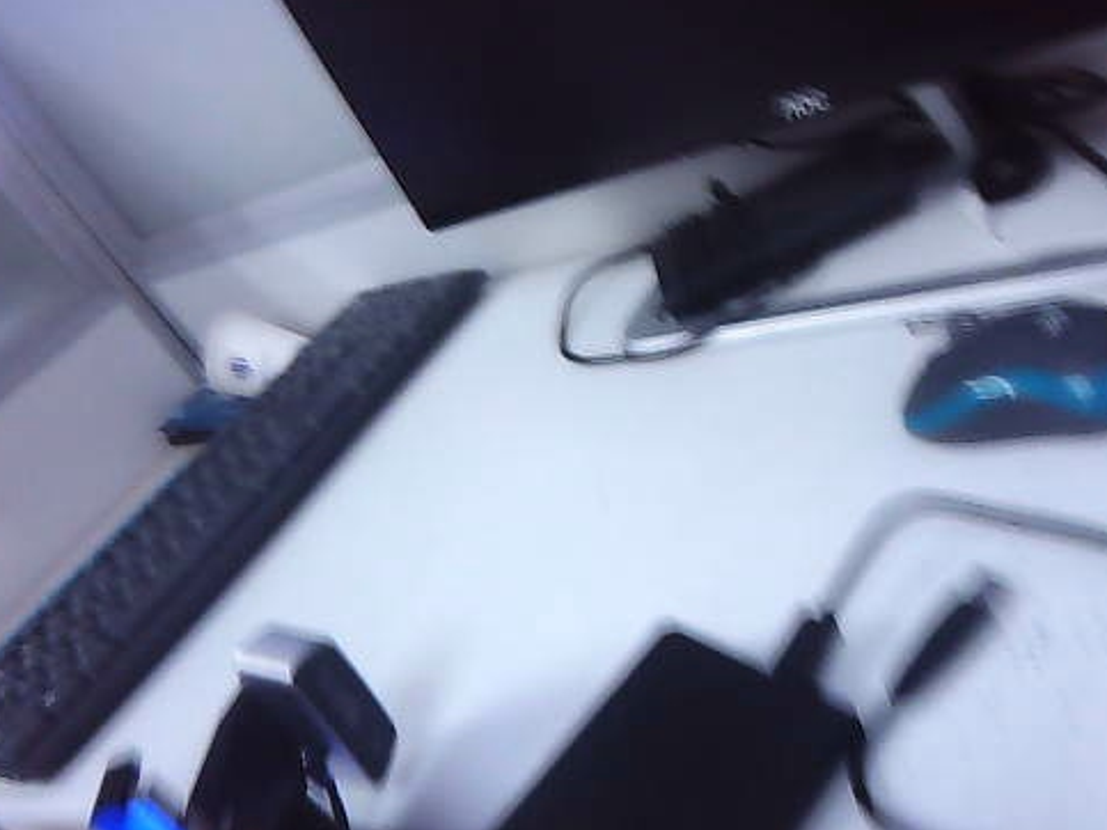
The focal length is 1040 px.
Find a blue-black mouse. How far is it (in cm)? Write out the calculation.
Position in the image: (1069, 367)
Edge pixels: (1029, 307), (1038, 433)
Span in the image = sqrt((1038 - 1029)^2 + (433 - 307)^2) = 126 px
Physical span ≈ 4.8 cm
Depth = focal length * physical span / span in the image = 1040 * 4.8 / 126 = 39.6 cm
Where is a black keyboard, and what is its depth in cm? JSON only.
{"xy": [56, 682], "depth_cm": 55.1}
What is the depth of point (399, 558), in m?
0.533
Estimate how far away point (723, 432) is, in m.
0.490
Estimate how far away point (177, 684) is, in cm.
53.7
